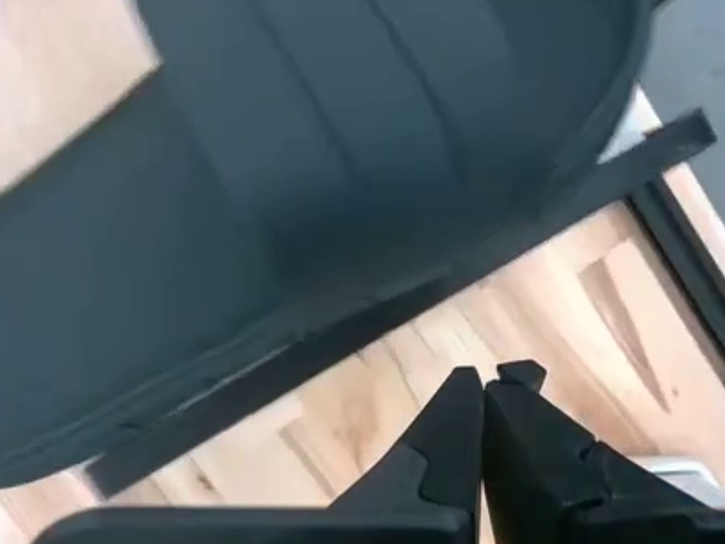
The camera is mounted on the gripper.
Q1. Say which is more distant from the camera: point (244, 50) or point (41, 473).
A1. point (41, 473)

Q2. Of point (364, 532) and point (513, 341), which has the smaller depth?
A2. point (364, 532)

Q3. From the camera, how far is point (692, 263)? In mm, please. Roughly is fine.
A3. about 327 mm

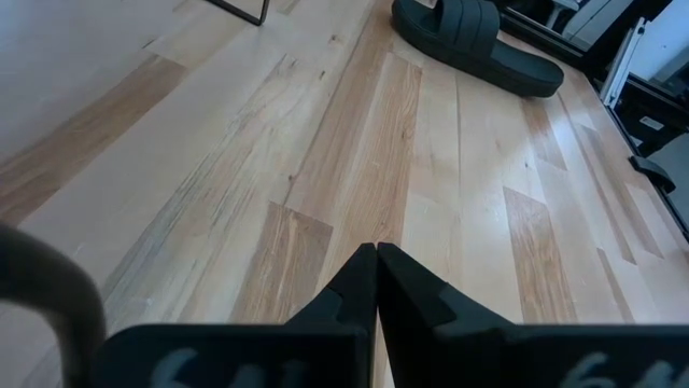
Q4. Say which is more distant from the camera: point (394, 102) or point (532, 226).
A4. point (394, 102)

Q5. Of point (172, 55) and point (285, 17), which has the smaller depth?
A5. point (172, 55)

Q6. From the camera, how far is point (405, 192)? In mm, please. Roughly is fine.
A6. about 254 mm

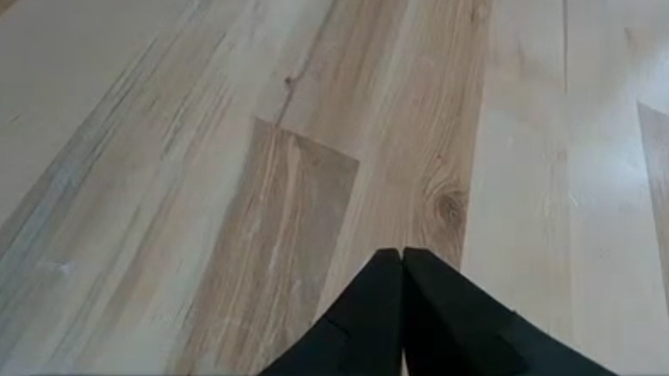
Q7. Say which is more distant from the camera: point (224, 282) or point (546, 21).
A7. point (546, 21)

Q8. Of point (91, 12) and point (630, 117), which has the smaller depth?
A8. point (91, 12)

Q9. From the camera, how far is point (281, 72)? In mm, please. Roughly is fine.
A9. about 215 mm

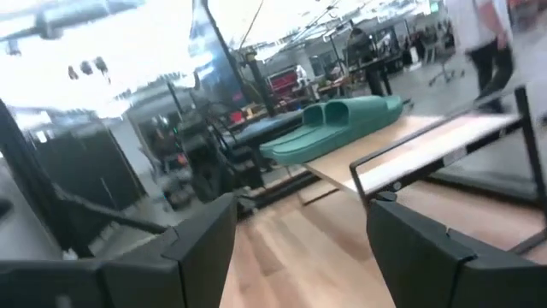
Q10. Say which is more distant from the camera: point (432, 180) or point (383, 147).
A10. point (432, 180)

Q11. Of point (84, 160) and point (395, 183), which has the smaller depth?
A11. point (395, 183)

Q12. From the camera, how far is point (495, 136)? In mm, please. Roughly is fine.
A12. about 291 mm

